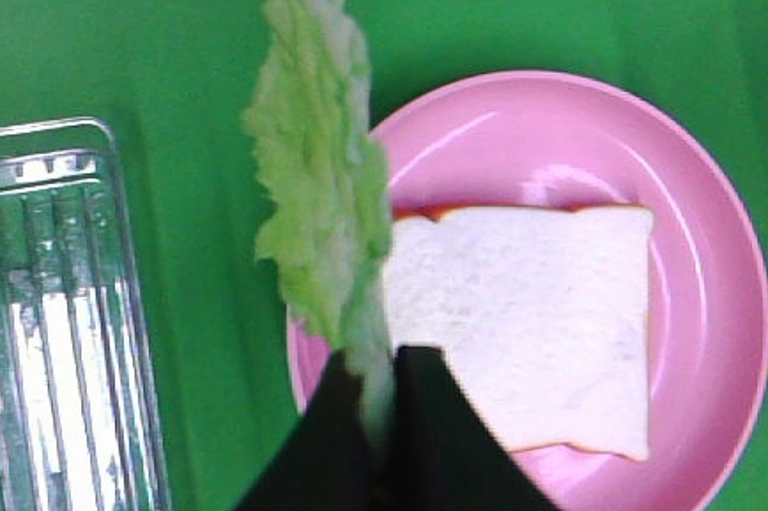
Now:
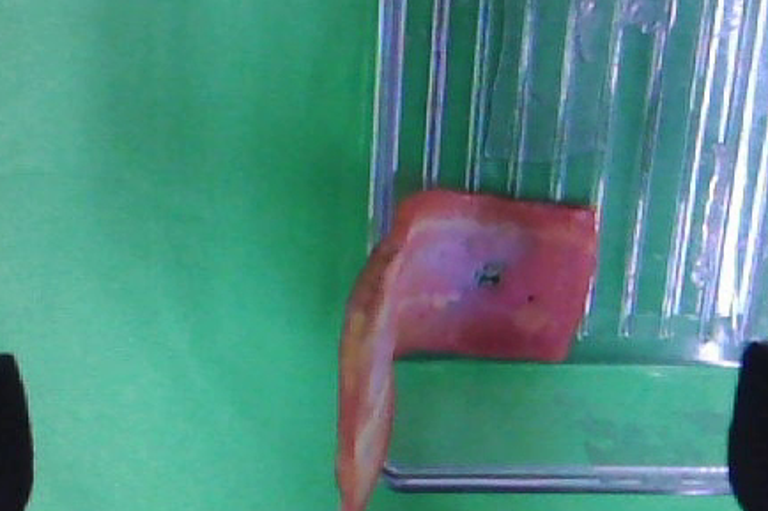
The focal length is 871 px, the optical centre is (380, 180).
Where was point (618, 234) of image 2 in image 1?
out of view
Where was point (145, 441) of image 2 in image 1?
out of view
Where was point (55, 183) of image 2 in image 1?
out of view
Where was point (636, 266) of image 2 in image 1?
out of view
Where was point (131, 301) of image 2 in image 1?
out of view
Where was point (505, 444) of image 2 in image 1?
out of view
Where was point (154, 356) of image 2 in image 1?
out of view
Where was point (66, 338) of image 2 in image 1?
out of view
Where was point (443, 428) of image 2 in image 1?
out of view
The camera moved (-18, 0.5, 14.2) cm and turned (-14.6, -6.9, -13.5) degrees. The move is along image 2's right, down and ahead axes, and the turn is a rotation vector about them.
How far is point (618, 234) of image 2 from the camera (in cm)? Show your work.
Match in image 1: out of view, so can't triangulate
Depth ≈ 22.9 cm
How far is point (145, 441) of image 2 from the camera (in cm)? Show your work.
Match in image 1: out of view, so can't triangulate
Depth ≈ 23.3 cm
